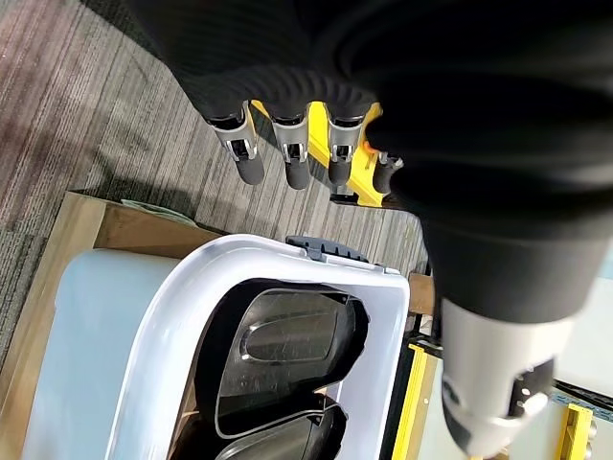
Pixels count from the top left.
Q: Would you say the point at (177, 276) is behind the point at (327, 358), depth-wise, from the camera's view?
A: Nope
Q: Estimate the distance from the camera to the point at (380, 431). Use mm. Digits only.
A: 444
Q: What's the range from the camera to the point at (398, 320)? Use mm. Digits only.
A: 456
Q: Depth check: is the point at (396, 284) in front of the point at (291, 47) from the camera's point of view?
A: Nope
